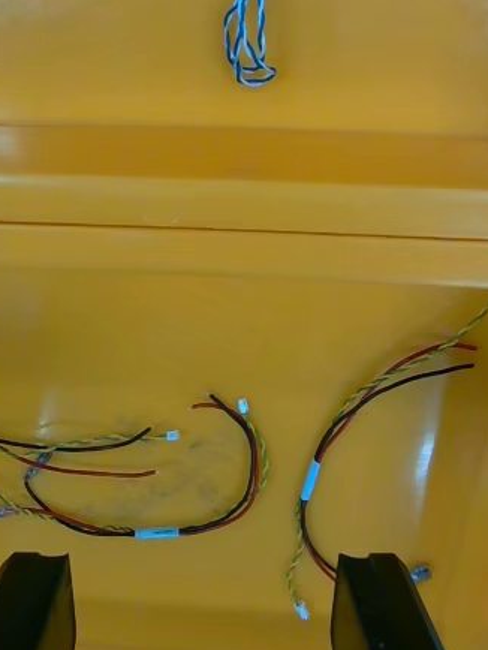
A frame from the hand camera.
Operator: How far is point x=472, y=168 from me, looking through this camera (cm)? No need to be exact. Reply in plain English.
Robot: Point x=472, y=168 has a depth from the camera of 19 centimeters.
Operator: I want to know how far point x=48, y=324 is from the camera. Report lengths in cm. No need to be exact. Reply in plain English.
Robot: Point x=48, y=324 lies at roughly 26 centimeters from the camera.
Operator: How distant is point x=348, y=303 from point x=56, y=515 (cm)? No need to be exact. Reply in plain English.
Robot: The segment joining point x=56, y=515 and point x=348, y=303 has a length of 19 centimeters.
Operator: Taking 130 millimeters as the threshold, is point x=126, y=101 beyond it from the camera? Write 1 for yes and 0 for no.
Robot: 1
